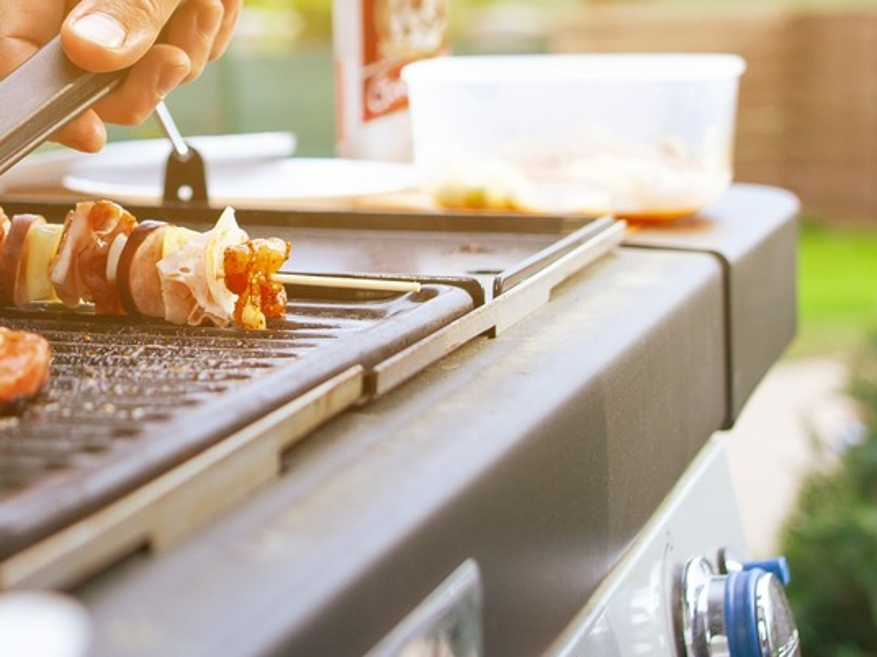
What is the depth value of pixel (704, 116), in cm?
112.8
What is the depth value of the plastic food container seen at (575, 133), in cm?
113.5
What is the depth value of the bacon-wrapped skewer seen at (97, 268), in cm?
83.4
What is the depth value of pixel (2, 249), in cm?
85.5
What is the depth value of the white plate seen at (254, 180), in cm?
118.2
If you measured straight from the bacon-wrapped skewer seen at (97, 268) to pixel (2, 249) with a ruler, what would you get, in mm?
46
